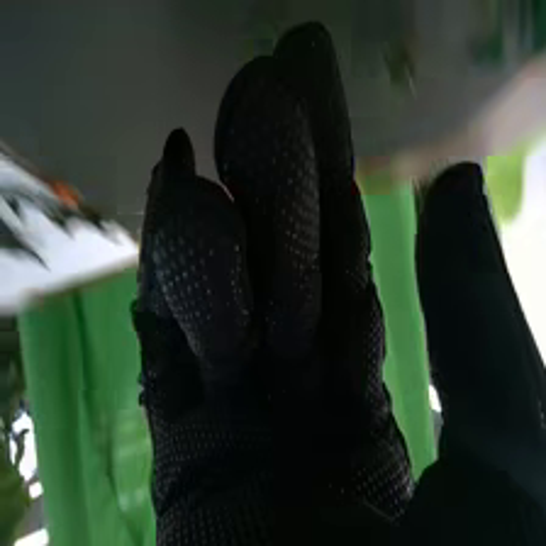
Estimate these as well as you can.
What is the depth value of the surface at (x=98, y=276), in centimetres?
Looks like 39.4 centimetres.
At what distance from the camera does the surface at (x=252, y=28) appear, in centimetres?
The surface at (x=252, y=28) sits about 13.1 centimetres away.
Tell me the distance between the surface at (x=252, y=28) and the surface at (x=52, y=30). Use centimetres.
roughly 8.1 centimetres
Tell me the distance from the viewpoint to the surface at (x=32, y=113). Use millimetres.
I'd say 137 millimetres.
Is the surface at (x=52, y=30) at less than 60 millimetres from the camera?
no
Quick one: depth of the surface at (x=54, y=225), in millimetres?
About 235 millimetres.
